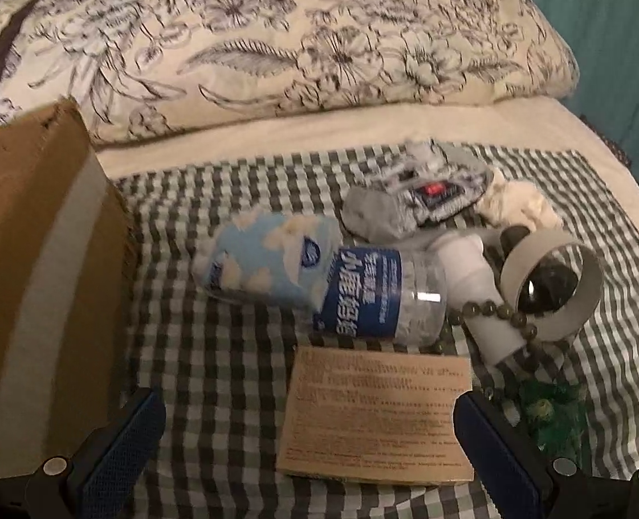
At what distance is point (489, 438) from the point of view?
0.263 feet

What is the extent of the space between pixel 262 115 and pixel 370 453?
1.237 feet

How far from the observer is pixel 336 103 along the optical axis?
0.41 metres

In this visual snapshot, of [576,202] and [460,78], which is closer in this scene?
[576,202]

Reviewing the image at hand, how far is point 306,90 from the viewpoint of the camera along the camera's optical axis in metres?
0.38

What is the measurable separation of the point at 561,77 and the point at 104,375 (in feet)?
2.47

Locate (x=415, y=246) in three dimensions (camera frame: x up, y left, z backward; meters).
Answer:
(0.010, -0.068, -0.244)

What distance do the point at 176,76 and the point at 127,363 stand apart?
30.5 centimetres

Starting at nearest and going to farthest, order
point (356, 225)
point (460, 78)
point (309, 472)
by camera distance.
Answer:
point (309, 472)
point (356, 225)
point (460, 78)

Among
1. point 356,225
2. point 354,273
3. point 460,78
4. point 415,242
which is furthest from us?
point 460,78

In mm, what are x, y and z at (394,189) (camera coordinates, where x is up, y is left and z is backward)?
(51, -55, -249)

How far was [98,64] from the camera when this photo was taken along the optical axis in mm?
302

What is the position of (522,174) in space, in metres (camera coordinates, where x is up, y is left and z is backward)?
(0.099, -0.226, -0.338)

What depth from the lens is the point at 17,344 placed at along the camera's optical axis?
0.10 m

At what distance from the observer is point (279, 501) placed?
160mm

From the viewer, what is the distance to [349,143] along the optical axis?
37.9 cm

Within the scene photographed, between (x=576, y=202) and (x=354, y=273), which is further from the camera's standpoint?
(x=576, y=202)

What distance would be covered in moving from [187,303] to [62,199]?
126 millimetres

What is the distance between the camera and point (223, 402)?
0.21m

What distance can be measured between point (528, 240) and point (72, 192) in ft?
0.96

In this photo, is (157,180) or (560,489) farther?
(157,180)

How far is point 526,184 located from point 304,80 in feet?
0.86

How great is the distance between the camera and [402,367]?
0.19 meters
